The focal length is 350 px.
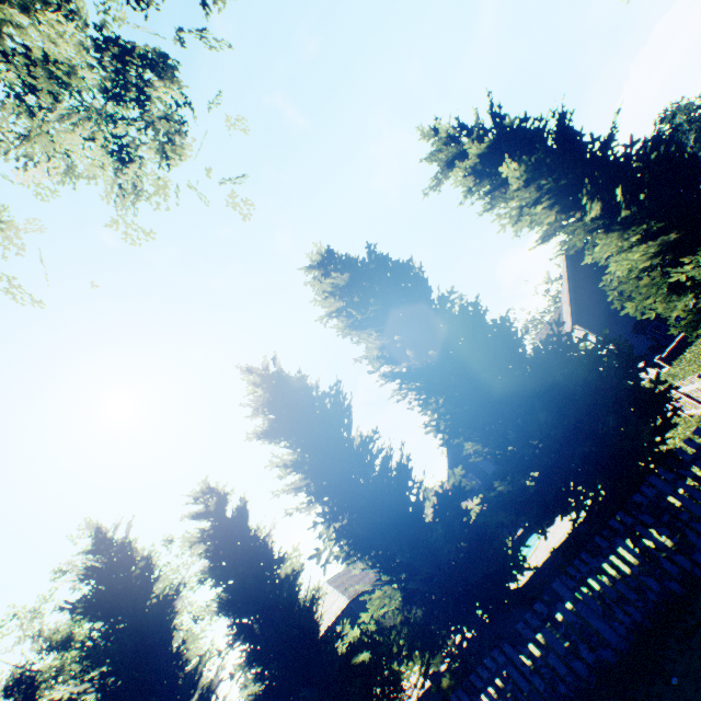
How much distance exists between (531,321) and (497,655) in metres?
53.6

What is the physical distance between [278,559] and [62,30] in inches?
552

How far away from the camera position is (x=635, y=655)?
5246 millimetres

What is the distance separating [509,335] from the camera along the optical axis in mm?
8539

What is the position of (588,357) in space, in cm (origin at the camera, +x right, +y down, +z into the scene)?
(566, 17, 833)

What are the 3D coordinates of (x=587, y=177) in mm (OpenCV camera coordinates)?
(6586, -4791, 9734)

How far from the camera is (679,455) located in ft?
19.3

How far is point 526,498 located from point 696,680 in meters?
3.75

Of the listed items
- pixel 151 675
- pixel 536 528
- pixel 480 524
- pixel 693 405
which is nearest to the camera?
pixel 536 528

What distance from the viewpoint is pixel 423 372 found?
9828mm

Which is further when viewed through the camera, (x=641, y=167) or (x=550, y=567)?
(x=550, y=567)

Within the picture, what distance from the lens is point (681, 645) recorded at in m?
4.77

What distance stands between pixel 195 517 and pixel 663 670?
43.1 feet

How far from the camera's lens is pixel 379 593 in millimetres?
10359

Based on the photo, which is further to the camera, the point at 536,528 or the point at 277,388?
the point at 277,388

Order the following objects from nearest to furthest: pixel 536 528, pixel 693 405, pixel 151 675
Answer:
pixel 536 528 < pixel 693 405 < pixel 151 675

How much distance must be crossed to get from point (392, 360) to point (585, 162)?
7595mm

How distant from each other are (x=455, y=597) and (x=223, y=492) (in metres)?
9.04

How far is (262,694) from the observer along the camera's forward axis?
370 inches

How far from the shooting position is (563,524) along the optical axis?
54.2ft

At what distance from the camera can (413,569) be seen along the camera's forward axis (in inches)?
372

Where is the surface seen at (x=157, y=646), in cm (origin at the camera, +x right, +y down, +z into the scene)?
(-711, 1090, 1289)

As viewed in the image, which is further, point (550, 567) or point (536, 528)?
point (550, 567)
